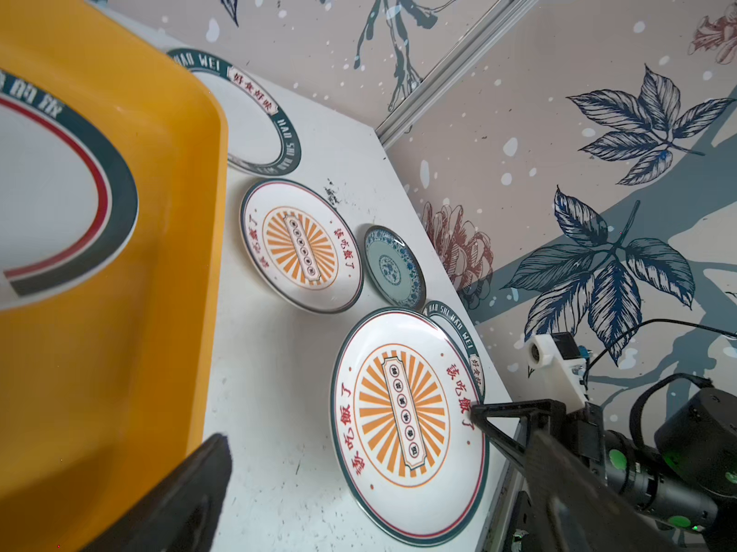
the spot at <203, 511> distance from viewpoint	85 mm
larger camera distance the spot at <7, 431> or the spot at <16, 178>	the spot at <16, 178>
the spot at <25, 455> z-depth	174 mm
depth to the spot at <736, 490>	228 mm
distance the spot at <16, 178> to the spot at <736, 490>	549 mm
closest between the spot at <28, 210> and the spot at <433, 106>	the spot at <28, 210>
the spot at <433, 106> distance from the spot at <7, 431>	807 mm
